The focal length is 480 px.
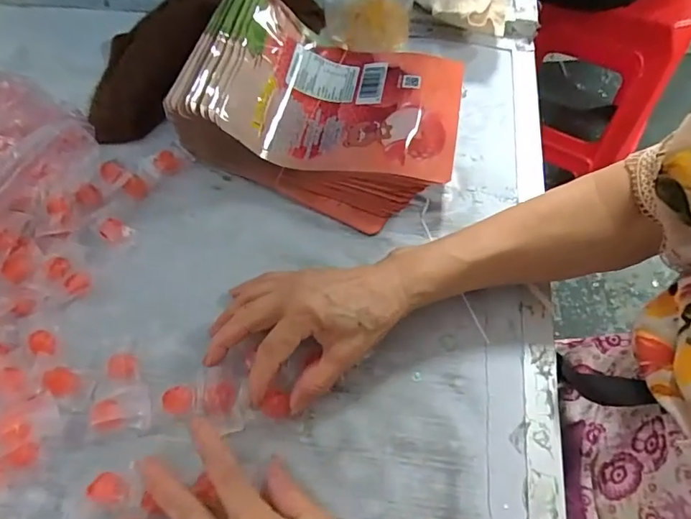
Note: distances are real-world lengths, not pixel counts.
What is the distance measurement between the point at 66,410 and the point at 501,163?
429 mm

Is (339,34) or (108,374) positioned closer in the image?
(108,374)

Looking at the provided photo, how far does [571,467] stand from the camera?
34.5 cm

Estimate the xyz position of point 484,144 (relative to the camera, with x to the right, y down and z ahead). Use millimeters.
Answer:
(138, -114, 476)

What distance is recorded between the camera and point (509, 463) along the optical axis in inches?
13.44

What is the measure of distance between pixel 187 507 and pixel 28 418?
13.6 cm

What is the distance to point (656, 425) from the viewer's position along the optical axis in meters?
0.307

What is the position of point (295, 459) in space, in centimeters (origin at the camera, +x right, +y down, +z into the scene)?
(-3.6, 14.4, 34.5)

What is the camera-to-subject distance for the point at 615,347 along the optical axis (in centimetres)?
41.1

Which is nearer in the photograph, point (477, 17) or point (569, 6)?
point (477, 17)

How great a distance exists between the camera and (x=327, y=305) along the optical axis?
338 millimetres

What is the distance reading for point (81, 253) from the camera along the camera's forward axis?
42.7 centimetres

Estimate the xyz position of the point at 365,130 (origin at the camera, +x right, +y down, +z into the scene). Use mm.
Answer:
(18, -118, 442)

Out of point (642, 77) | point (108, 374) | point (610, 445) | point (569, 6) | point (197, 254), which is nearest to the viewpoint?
point (610, 445)

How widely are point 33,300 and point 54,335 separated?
0.041 m

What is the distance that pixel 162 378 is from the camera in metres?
0.381

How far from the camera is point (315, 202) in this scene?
0.448 meters

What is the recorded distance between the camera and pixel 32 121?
429 millimetres

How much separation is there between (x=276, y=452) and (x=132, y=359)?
137mm

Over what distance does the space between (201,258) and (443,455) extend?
0.838 feet

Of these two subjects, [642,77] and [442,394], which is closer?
[442,394]

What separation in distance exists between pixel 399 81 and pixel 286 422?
1.064ft

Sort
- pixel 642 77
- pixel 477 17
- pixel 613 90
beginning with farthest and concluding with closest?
pixel 613 90 → pixel 642 77 → pixel 477 17
